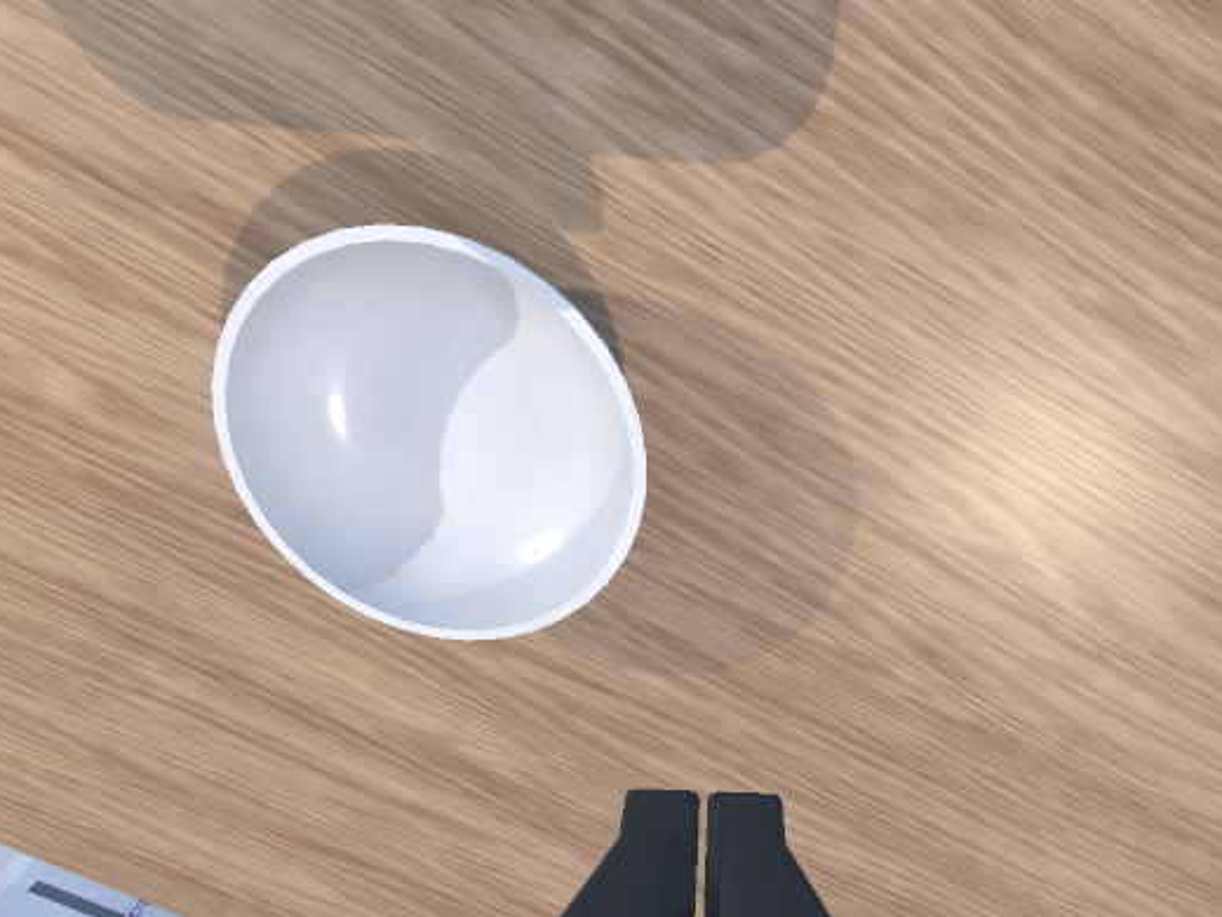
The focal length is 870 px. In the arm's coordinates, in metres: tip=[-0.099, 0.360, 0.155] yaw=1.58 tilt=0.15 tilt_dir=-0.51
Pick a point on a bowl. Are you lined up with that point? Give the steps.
Bowl: at (428, 431)
Where the gripper would land: (754, 451)
Gap right in the picture ≈ -0.083 m
Gap up in the picture ≈ 0.001 m
Picture right, in the arm's axes = (cos(yaw), sin(yaw)) = (cos(1.58), sin(1.58)) = (-0.009, 1.000)
Picture up, in the arm's axes = (-sin(yaw), cos(yaw)) = (-1.000, -0.009)
Move = gap right × picture right + gap up × picture up = -0.083 × (-0.009, 1.000) + 0.001 × (-1.000, -0.009) = (0.000, -0.083) m
New position = tip + move = (-0.099, 0.360) + (0.000, -0.083) = (-0.099, 0.277) m
Length of the move = √(0.000² + (-0.083)²) = 0.083 m
Lined up (within 0.02 m)? 0.083 ≥ 0.02, so no
